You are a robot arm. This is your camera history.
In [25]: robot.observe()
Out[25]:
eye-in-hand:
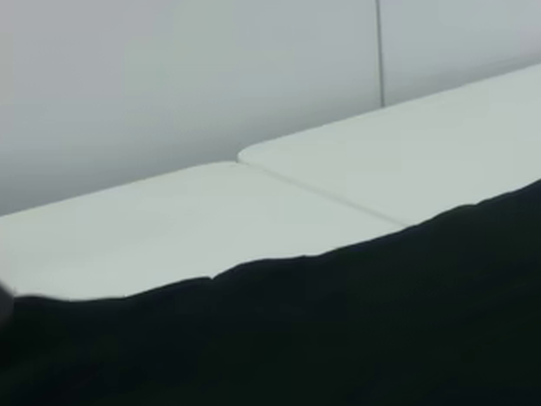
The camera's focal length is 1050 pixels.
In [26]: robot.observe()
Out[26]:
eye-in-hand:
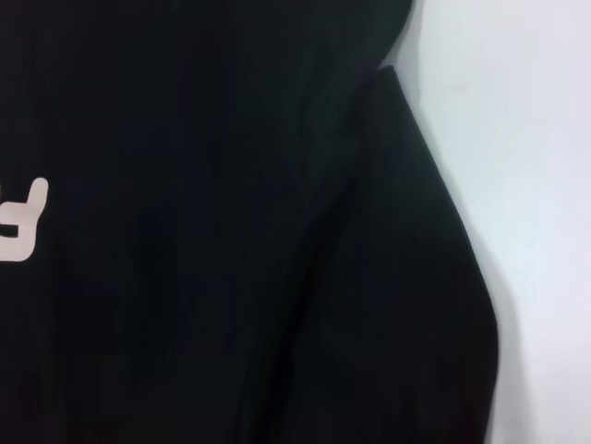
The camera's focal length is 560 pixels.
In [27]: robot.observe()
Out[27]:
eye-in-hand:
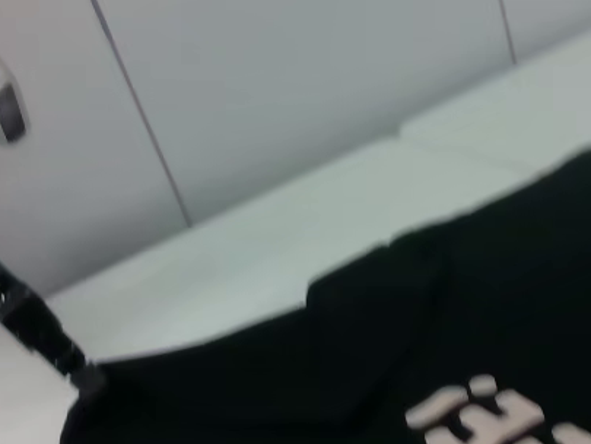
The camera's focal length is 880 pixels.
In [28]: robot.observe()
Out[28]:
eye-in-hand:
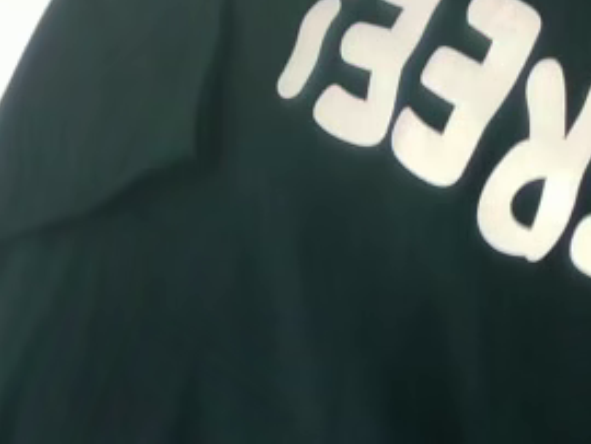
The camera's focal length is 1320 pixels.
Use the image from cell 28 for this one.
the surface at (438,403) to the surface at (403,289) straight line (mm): 37
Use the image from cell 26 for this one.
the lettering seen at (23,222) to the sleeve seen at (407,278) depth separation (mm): 84
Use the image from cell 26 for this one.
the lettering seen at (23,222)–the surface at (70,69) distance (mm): 92
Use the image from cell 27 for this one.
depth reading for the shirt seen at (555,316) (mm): 491
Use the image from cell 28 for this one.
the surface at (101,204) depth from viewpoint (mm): 481
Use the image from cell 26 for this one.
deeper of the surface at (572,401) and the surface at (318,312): surface at (318,312)
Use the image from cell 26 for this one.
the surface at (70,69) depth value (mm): 326
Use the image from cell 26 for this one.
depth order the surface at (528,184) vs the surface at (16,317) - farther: surface at (16,317)
